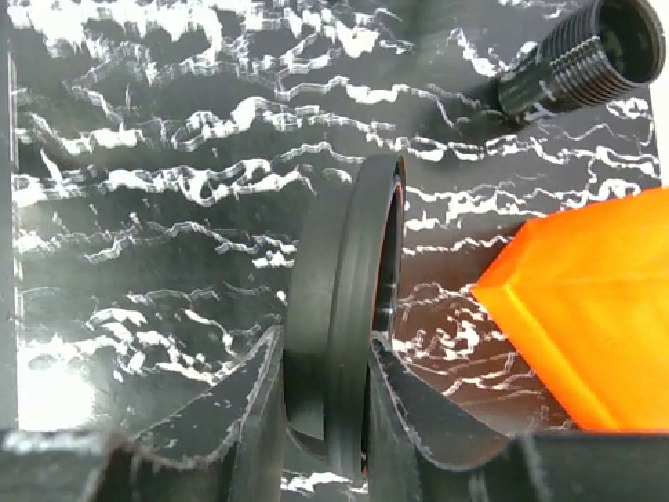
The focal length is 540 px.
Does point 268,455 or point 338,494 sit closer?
point 268,455

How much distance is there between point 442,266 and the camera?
1.721 feet

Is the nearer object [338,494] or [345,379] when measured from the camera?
[345,379]

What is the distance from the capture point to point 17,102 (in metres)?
0.397

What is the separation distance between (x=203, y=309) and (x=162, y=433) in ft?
1.179

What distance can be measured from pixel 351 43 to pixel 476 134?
0.159m

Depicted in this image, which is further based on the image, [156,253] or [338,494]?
[338,494]

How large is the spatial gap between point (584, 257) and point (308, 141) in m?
0.251

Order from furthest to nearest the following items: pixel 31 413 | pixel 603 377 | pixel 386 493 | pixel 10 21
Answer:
pixel 603 377
pixel 10 21
pixel 31 413
pixel 386 493

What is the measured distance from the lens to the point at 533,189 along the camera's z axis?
58.5 cm

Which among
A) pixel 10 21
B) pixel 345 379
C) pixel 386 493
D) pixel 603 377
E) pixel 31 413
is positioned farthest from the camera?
pixel 603 377

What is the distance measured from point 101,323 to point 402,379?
34.9cm

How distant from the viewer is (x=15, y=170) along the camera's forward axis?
0.390m

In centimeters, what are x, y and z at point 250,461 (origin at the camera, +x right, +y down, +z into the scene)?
(-1.3, 3.1, 7.9)

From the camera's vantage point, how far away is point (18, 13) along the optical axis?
15.97 inches

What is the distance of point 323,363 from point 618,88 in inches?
18.21

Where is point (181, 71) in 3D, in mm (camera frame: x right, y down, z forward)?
(-126, -148, 449)

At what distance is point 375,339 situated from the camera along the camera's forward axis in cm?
13.1

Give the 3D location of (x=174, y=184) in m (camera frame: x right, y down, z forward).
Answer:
(-0.128, -0.053, 0.434)

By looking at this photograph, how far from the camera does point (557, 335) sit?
47.8 centimetres

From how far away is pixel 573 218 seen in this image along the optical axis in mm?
499

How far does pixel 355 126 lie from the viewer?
19.97 inches

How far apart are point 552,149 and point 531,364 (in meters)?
0.239
